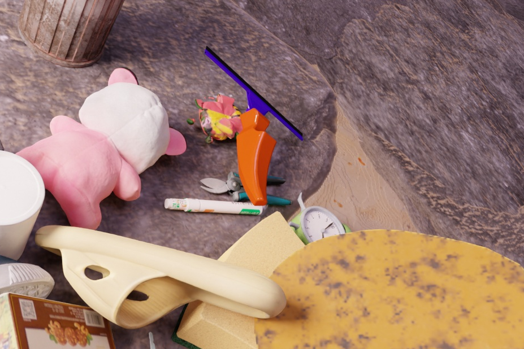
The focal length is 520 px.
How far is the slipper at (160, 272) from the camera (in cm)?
50.1
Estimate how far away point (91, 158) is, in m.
0.58
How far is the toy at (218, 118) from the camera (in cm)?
77.9
